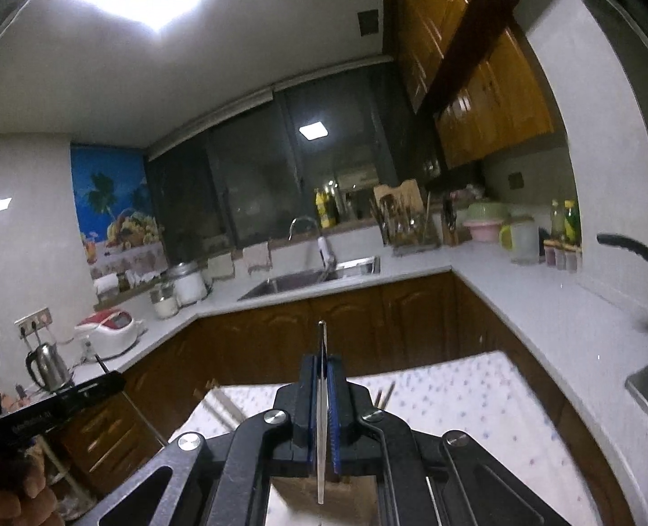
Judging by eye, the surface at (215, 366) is 1.5 m from the camera.
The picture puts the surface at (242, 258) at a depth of 2.0 m.
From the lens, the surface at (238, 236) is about 2.1 m away.
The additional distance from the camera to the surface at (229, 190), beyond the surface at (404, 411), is 1.6 m.
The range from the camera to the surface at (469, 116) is 1.0 m.
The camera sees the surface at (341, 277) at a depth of 1.5 m.
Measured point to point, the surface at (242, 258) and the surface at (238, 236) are 0.3 m apart.
